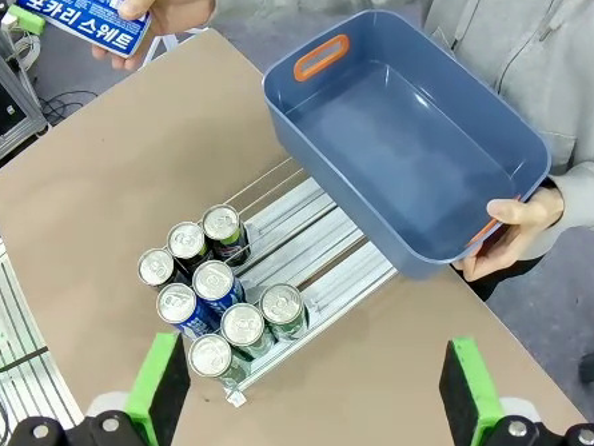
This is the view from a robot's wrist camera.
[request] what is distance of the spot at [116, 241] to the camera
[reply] 780 millimetres
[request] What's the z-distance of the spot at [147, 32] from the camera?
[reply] 450 millimetres
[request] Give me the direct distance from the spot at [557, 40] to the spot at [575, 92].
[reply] 64 millimetres
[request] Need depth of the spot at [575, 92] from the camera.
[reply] 451 millimetres
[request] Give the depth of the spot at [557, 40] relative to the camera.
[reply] 425 millimetres
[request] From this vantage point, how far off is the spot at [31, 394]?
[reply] 804 millimetres
